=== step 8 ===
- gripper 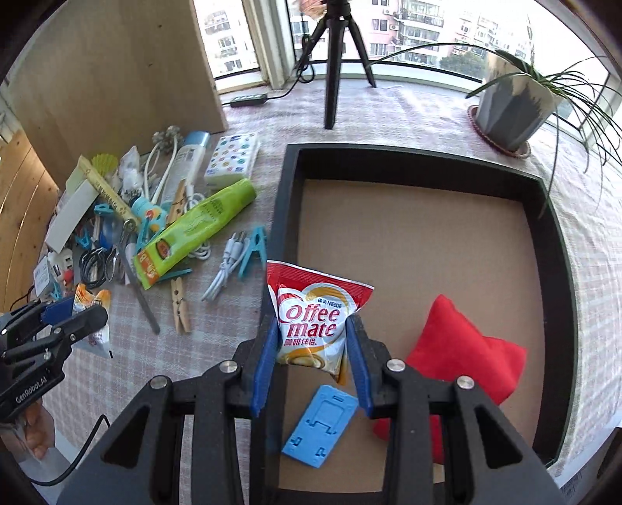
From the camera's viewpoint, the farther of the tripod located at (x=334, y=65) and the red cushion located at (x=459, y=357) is the tripod.
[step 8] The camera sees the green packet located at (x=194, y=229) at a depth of 22.4 cm.
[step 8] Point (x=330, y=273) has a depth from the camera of 21.4 cm.
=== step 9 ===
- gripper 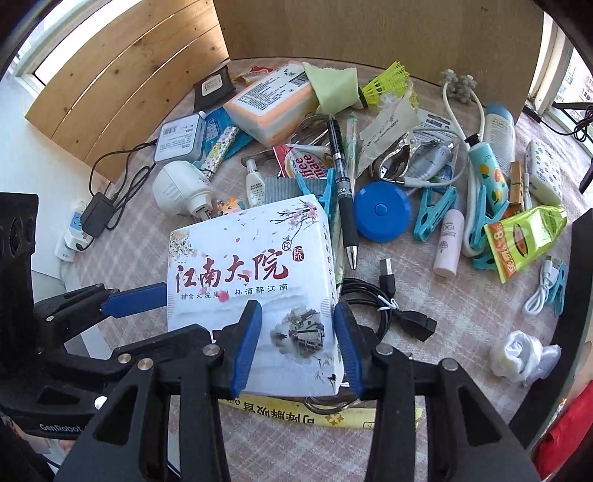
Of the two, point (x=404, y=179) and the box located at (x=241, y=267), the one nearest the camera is the box located at (x=241, y=267).
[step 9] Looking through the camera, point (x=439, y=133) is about 18.8 cm away.
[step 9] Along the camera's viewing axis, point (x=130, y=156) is 33.4 cm out.
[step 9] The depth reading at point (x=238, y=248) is 14.8 cm.
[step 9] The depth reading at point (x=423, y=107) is 20.9 cm.
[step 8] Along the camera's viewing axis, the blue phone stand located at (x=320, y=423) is 16.1 cm out.
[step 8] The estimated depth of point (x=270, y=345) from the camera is 9.4 cm.
